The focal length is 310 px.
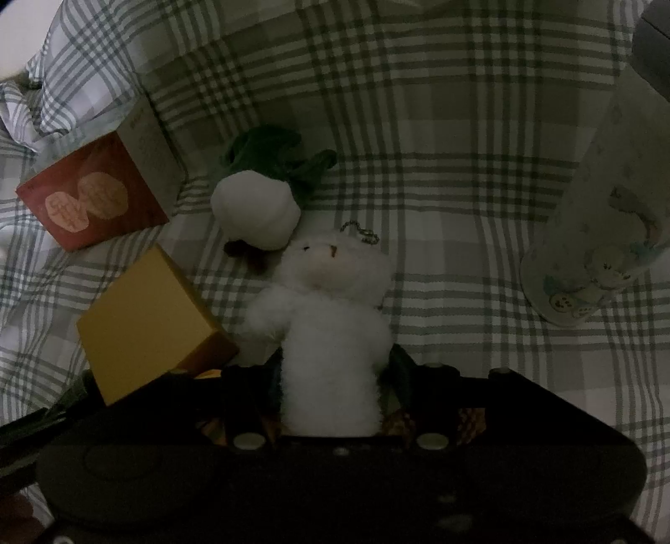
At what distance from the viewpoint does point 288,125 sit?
0.20 m

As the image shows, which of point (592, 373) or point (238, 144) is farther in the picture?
point (238, 144)

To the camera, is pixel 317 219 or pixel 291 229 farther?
pixel 317 219

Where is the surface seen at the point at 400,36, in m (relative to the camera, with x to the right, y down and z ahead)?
(0.033, -0.140, 0.139)

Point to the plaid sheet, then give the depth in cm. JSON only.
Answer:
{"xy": [460, 168], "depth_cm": 19.6}

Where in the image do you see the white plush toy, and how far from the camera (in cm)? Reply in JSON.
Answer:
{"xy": [331, 318], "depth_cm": 12.1}

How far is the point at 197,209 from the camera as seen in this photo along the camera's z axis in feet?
0.76

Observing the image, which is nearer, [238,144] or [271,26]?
[271,26]

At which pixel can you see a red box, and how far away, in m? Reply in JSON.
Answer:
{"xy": [92, 209], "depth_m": 0.194}

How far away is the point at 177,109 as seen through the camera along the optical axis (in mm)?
199

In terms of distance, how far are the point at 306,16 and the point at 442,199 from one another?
0.501 feet

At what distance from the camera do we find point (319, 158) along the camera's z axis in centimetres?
19.0

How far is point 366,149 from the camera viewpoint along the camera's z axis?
205 mm

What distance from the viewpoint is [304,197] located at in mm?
192

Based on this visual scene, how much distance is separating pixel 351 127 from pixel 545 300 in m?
0.17

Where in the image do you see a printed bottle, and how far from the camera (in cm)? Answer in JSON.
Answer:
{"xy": [602, 234], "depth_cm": 10.3}

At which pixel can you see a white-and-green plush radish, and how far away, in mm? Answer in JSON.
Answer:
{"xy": [255, 209], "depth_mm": 170}

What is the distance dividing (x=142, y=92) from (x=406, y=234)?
24.2 centimetres

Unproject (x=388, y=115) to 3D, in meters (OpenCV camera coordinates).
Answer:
(0.029, -0.106, 0.183)

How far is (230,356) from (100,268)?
0.16m

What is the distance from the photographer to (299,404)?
0.328 feet

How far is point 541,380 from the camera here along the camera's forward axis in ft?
0.47

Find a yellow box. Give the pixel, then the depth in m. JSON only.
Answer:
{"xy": [142, 318], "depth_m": 0.152}
